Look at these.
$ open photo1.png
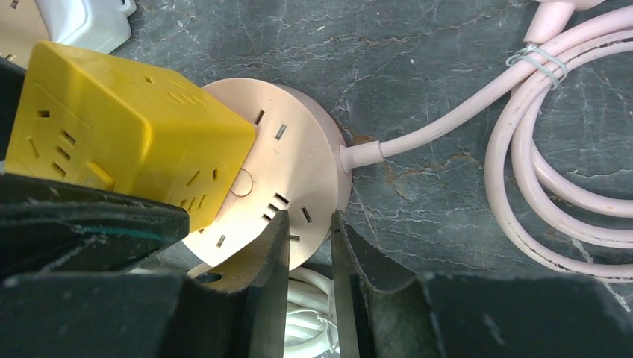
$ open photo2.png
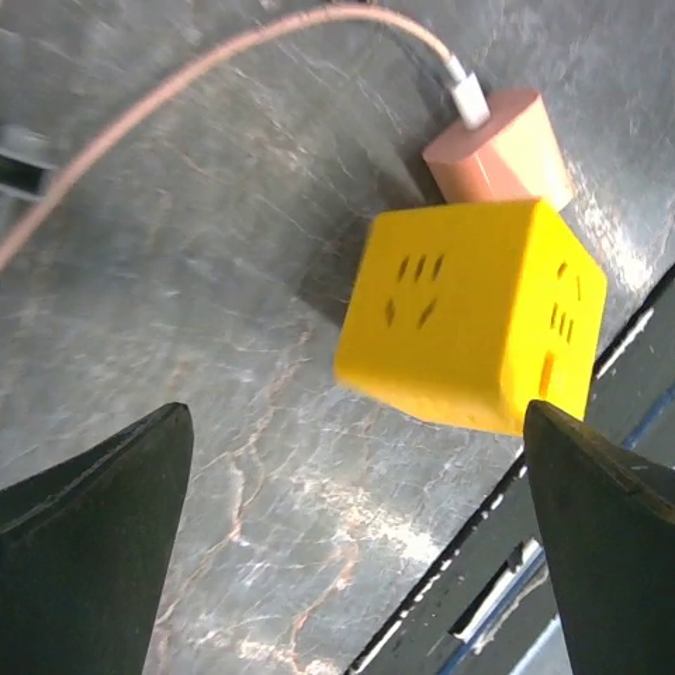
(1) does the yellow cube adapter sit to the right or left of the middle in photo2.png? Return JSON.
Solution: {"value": "right"}
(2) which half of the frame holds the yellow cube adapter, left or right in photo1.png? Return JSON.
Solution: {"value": "left"}
